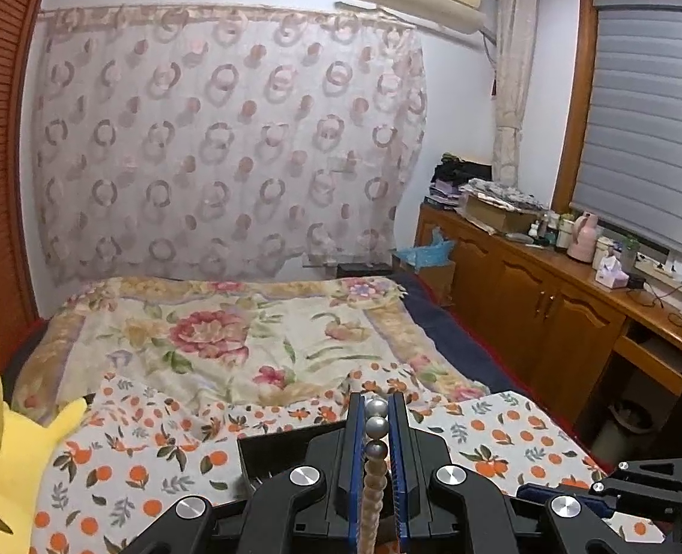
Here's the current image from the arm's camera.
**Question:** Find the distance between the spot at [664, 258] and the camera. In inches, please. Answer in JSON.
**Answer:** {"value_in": 50.0}

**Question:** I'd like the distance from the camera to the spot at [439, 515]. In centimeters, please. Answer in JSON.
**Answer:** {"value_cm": 6.4}

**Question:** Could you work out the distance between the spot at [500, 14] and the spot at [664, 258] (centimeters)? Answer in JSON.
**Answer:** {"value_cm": 179.4}

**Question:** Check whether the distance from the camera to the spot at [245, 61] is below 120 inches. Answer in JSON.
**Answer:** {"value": true}

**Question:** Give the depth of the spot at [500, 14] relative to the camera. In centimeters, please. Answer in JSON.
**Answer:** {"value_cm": 179.3}

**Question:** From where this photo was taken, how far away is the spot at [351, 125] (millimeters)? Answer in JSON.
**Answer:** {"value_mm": 2029}

